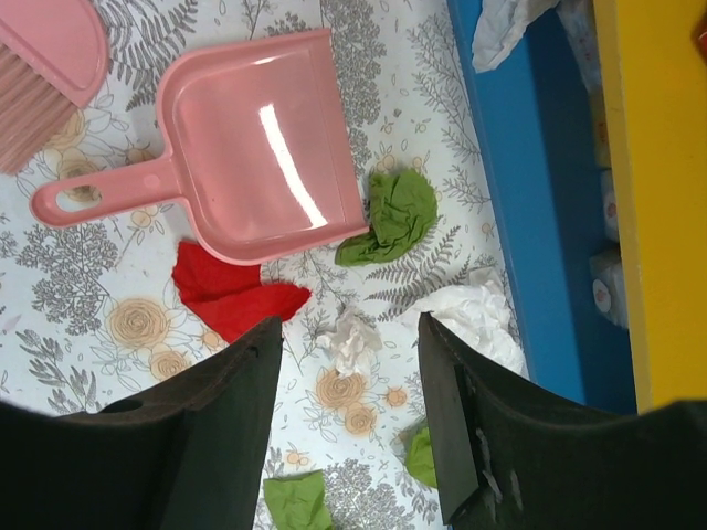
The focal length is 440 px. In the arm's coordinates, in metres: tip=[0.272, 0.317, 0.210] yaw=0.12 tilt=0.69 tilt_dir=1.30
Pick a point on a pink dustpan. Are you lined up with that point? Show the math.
Pink dustpan: pixel (256, 162)
Spot straight below the gripper: (279, 237)
Gap right in the picture ≈ -0.014 m
Gap up in the picture ≈ 0.054 m
Picture right, in the arm's axes = (cos(yaw), sin(yaw)) = (cos(0.12), sin(0.12)) = (0.993, 0.120)
Picture up, in the arm's axes = (-sin(yaw), cos(yaw)) = (-0.120, 0.993)
Move = gap right × picture right + gap up × picture up = -0.014 × (0.993, 0.120) + 0.054 × (-0.120, 0.993) = (-0.020, 0.052) m
New position = tip + move = (0.272, 0.317) + (-0.020, 0.052) = (0.252, 0.369) m
Length of the move = √((-0.020)² + 0.052²) = 0.056 m
Lined up (within 0.02 m)? 0.056 ≥ 0.02, so no
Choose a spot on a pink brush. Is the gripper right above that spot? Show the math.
Pink brush: pixel (52, 41)
Spot straight below the gripper: (279, 237)
Gap right in the picture ≈ -0.129 m
Gap up in the picture ≈ 0.124 m
Picture right, in the arm's axes = (cos(yaw), sin(yaw)) = (cos(0.12), sin(0.12)) = (0.993, 0.120)
Picture up, in the arm's axes = (-sin(yaw), cos(yaw)) = (-0.120, 0.993)
Move = gap right × picture right + gap up × picture up = -0.129 × (0.993, 0.120) + 0.124 × (-0.120, 0.993) = (-0.143, 0.108) m
New position = tip + move = (0.272, 0.317) + (-0.143, 0.108) = (0.129, 0.425) m
Length of the move = √((-0.143)² + 0.108²) = 0.179 m
Lined up (within 0.02 m)? 0.179 ≥ 0.02, so no
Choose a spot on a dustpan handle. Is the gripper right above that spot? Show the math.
Dustpan handle: pixel (148, 182)
Spot straight below the gripper: (279, 237)
Gap right in the picture ≈ -0.083 m
Gap up in the picture ≈ 0.042 m
Picture right, in the arm's axes = (cos(yaw), sin(yaw)) = (cos(0.12), sin(0.12)) = (0.993, 0.120)
Picture up, in the arm's axes = (-sin(yaw), cos(yaw)) = (-0.120, 0.993)
Move = gap right × picture right + gap up × picture up = -0.083 × (0.993, 0.120) + 0.042 × (-0.120, 0.993) = (-0.087, 0.032) m
New position = tip + move = (0.272, 0.317) + (-0.087, 0.032) = (0.185, 0.349) m
Length of the move = √((-0.087)² + 0.032²) = 0.093 m
Lined up (within 0.02 m)? 0.093 ≥ 0.02, so no
